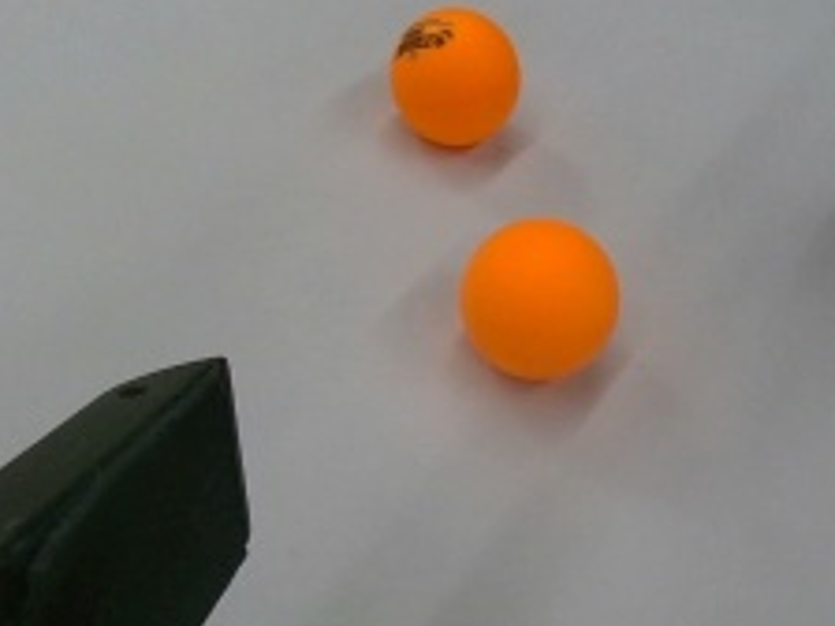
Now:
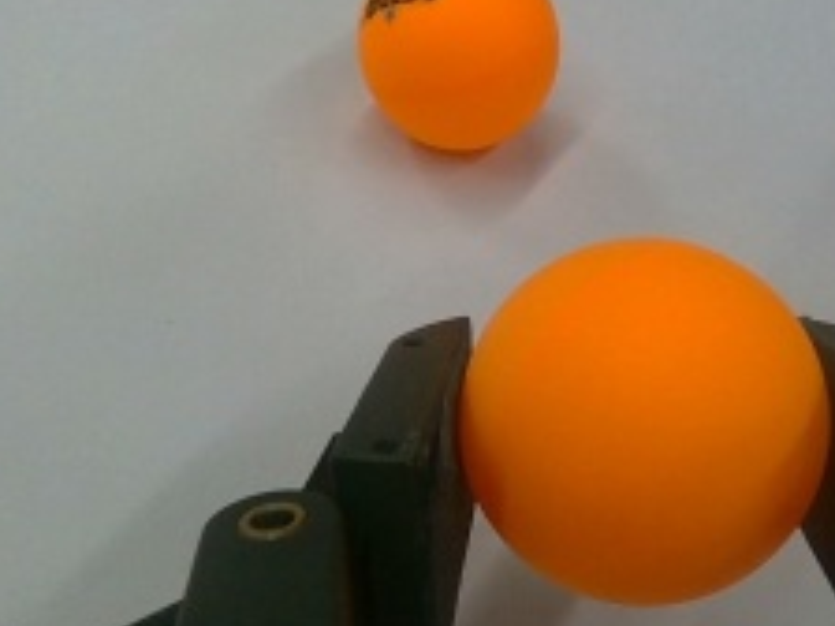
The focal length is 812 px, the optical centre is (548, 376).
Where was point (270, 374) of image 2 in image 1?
[329, 271]
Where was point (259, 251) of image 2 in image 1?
[321, 200]
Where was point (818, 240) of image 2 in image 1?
[690, 216]
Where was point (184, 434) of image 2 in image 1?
[277, 300]
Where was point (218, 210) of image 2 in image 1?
[294, 174]
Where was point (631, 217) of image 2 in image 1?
[565, 194]
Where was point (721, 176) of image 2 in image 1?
[628, 173]
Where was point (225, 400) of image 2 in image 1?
[301, 283]
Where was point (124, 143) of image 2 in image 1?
[233, 129]
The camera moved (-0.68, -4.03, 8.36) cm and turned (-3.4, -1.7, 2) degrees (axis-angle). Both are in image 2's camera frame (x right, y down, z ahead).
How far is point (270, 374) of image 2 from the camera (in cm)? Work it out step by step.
Same point in image 1: (329, 271)
Lens distortion: small
With the camera's turn undone = (329, 271) rotated by (3.4, 1.7, -2) degrees = (348, 230)
Shift in y = 230 - 374 = -144 px
Pixels from centre = 230 - 376 = -146 px
Depth = (focal length * move down - pixels from centre * move ahead) / shift = (812 * (-4.03) - (-146) * 8.36) / (-144) = (-3272.36 - (-1220.56)) / (-144) = -2051.8 / (-144) = 14.2 cm
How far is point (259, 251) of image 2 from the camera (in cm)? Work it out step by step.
Same point in image 1: (321, 200)
Lens distortion: small
With the camera's turn undone = (321, 200) rotated by (3.4, 1.7, -2) degrees = (337, 158)
Shift in y = 158 - 251 = -93 px
Pixels from centre = 158 - 376 = -218 px
Depth = (focal length * move down - pixels from centre * move ahead) / shift = (812 * (-4.03) - (-218) * 8.36) / (-93) = (-3272.36 - (-1822.48)) / (-93) = -1449.88 / (-93) = 15.6 cm
